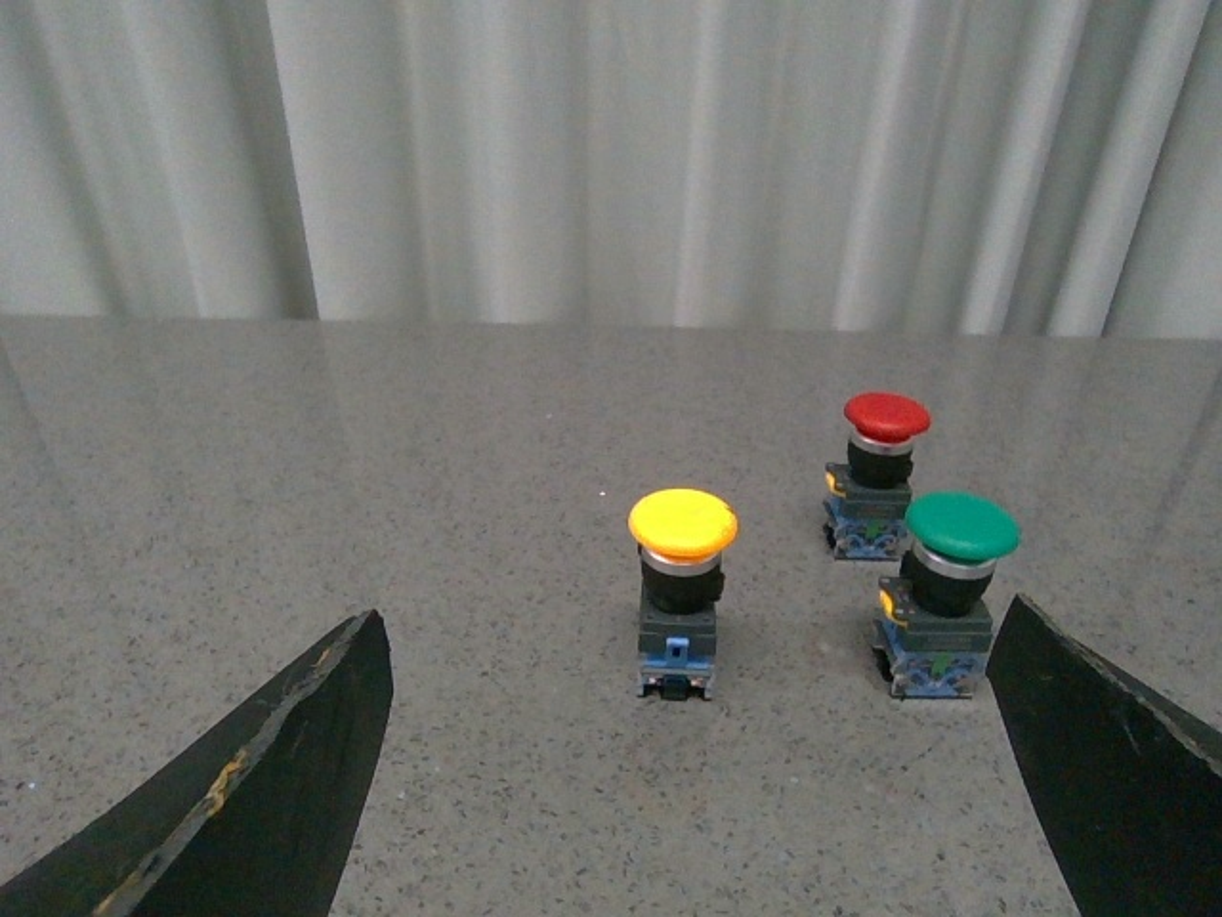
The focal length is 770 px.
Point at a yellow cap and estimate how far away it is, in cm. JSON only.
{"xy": [684, 526], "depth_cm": 27.0}
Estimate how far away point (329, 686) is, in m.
0.081
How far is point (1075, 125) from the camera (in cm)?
61.8
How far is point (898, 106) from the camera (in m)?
0.592
